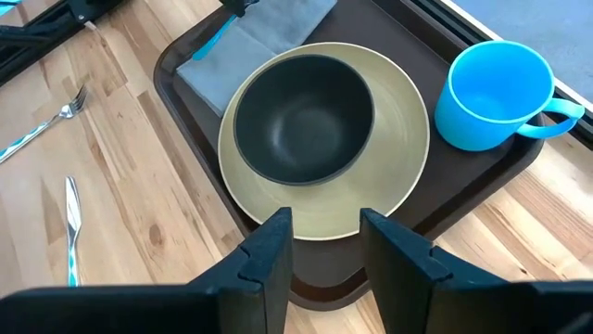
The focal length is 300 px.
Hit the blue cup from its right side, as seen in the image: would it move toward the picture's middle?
yes
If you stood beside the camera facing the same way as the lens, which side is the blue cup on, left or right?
right
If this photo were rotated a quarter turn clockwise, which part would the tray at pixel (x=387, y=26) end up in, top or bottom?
bottom
